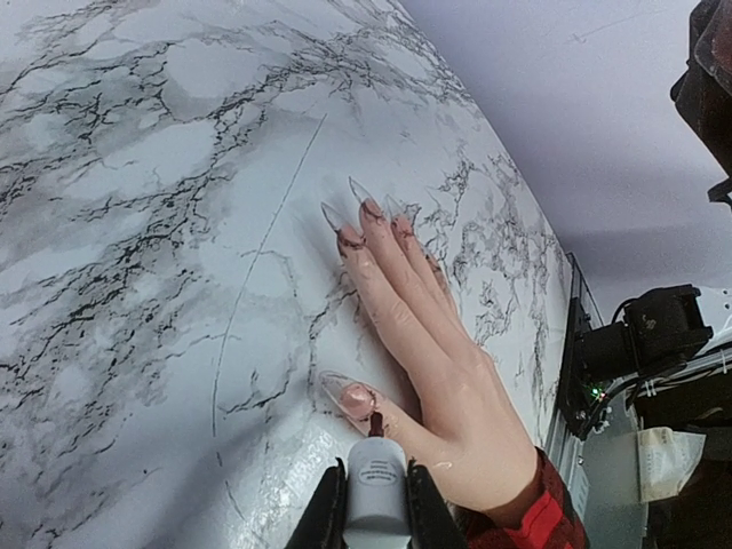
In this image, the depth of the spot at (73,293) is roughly 9.5cm.
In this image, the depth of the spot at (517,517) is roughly 15.9cm.
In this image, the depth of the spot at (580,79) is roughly 42.9cm.
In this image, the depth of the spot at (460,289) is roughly 25.4cm.
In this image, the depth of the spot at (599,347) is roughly 36.2cm.
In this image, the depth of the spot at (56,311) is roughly 8.9cm.
